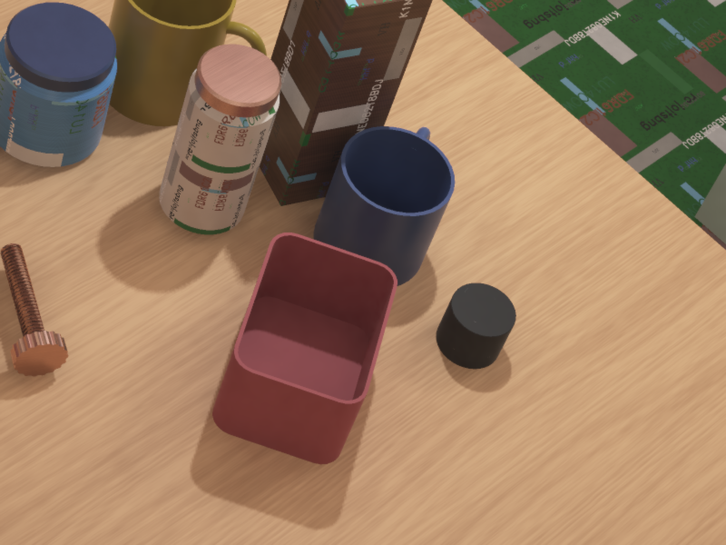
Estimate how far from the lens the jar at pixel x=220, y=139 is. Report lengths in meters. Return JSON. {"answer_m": 1.46}
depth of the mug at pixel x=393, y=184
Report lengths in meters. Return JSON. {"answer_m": 1.59}
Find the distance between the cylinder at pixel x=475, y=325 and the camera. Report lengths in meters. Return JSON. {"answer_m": 1.50}
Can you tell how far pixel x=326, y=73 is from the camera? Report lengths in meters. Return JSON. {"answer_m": 1.47}
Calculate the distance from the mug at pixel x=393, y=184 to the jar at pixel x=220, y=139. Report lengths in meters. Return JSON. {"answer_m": 0.18}
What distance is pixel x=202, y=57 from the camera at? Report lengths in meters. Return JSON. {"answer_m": 1.46}
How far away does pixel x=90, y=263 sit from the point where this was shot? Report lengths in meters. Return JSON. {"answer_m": 1.50}
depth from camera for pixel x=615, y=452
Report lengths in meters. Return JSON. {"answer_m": 1.52}
